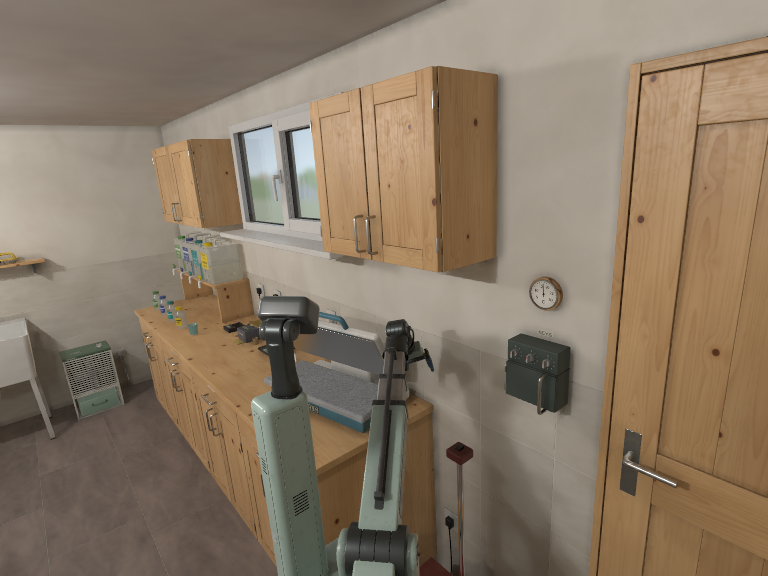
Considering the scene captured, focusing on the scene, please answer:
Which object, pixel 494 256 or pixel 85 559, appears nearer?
pixel 494 256

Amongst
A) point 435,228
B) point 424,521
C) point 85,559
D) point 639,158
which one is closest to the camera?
point 639,158

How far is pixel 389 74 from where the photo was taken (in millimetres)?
1615

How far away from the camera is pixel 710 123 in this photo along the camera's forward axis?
915 mm

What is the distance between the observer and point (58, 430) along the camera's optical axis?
11.334 ft

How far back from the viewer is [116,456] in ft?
10.093

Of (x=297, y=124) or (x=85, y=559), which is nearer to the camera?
(x=297, y=124)

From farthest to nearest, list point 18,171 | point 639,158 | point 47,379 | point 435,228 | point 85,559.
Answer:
point 47,379, point 18,171, point 85,559, point 435,228, point 639,158

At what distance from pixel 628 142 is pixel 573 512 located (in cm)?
114.1

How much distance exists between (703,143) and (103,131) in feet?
13.945

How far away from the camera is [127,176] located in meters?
3.852

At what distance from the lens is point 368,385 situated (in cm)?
184.0

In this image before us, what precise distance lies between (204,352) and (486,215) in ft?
6.274

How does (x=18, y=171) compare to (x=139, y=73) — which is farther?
(x=18, y=171)

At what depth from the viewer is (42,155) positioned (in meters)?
3.456

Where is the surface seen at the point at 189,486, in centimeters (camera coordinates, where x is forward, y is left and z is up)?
(272.8, 122.5, -125.0)

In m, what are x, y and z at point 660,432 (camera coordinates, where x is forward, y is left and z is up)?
(1.139, -0.727, -0.380)

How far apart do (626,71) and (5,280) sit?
433.6 cm

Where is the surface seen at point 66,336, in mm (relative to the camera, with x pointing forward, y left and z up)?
(3756, 2753, -420)

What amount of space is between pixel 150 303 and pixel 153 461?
1683 mm

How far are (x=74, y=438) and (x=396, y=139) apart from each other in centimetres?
355.2

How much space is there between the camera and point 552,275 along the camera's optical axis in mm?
1285

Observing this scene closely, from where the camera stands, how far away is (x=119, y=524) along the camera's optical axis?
8.063 feet
